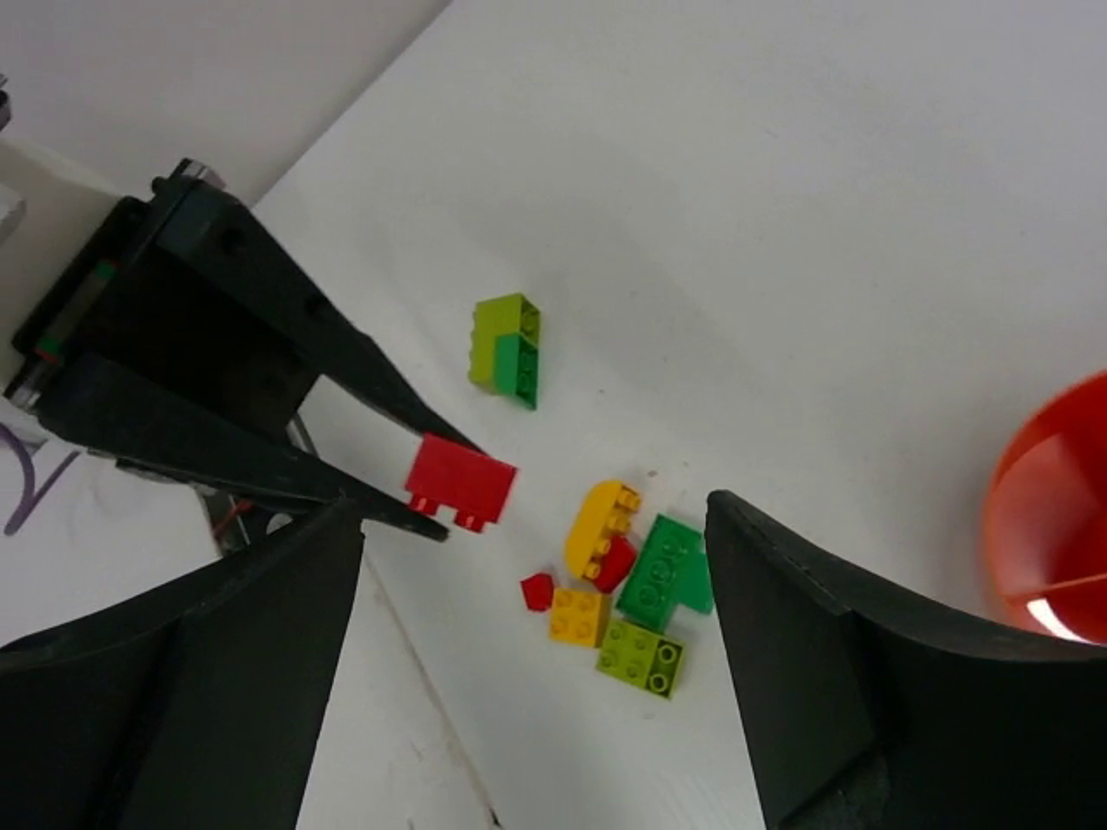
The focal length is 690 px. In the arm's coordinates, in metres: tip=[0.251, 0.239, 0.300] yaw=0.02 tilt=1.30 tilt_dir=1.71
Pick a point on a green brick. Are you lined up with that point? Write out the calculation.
Green brick: pixel (670, 554)
Going straight down, the gripper lands at: (755, 628)
Gap right in the picture ≈ -0.043 m
Gap up in the picture ≈ 0.045 m
Picture right, in the arm's axes = (cos(yaw), sin(yaw)) = (cos(0.02), sin(0.02)) = (1.000, 0.020)
Picture up, in the arm's axes = (-sin(yaw), cos(yaw)) = (-0.020, 1.000)
Move = gap right × picture right + gap up × picture up = -0.043 × (1.000, 0.020) + 0.045 × (-0.020, 1.000) = (-0.044, 0.044) m
Goal = tip + move = (0.251, 0.239) + (-0.044, 0.044) = (0.207, 0.283) m
Distance to move = √((-0.044)² + 0.044²) = 0.062 m
Lined up (within 0.02 m)? 0.062 ≥ 0.02, so no
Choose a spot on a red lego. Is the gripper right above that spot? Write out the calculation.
Red lego: pixel (452, 474)
Going straight down, the gripper lands at: (755, 628)
Gap right in the picture ≈ -0.049 m
Gap up in the picture ≈ 0.028 m
Picture right, in the arm's axes = (cos(yaw), sin(yaw)) = (cos(0.02), sin(0.02)) = (1.000, 0.020)
Picture up, in the arm's axes = (-sin(yaw), cos(yaw)) = (-0.020, 1.000)
Move = gap right × picture right + gap up × picture up = -0.049 × (1.000, 0.020) + 0.028 × (-0.020, 1.000) = (-0.050, 0.027) m
Goal = tip + move = (0.251, 0.239) + (-0.050, 0.027) = (0.201, 0.266) m
Distance to move = √((-0.050)² + 0.027²) = 0.057 m
Lined up (within 0.02 m)? 0.057 ≥ 0.02, so no
